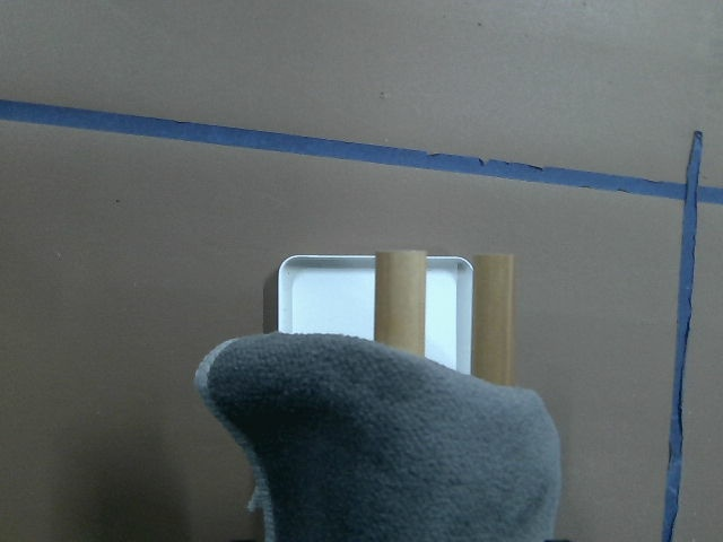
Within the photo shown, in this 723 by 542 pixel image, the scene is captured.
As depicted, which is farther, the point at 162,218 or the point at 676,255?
the point at 676,255

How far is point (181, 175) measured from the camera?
27.5 cm

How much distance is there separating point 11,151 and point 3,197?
0.076 ft

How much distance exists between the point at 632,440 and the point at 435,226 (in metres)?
0.176

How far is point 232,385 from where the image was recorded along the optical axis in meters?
0.146

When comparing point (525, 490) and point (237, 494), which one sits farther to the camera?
point (237, 494)

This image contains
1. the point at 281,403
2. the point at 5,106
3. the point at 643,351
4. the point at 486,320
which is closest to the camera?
the point at 281,403

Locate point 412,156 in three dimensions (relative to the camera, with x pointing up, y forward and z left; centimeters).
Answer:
(6.6, 29.5, -2.8)

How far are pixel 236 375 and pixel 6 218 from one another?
19.2 centimetres

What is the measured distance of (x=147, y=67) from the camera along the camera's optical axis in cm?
27.3

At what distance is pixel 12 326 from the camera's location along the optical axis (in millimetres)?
261

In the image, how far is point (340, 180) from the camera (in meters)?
0.288

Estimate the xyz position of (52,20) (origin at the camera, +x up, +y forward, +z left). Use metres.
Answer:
(0.129, 0.265, 0.157)

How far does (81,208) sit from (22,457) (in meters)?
0.128

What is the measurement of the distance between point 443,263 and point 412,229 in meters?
0.026

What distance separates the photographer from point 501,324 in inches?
7.20

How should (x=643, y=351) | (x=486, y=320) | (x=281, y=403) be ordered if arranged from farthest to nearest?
(x=643, y=351) → (x=486, y=320) → (x=281, y=403)

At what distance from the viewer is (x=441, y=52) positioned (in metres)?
0.298

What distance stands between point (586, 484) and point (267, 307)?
0.213 meters

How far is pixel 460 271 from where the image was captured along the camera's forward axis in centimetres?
29.6

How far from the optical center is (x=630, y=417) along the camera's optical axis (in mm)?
314

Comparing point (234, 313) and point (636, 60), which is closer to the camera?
point (234, 313)

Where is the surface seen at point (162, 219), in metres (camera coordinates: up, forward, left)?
(0.028, 0.273, 0.104)
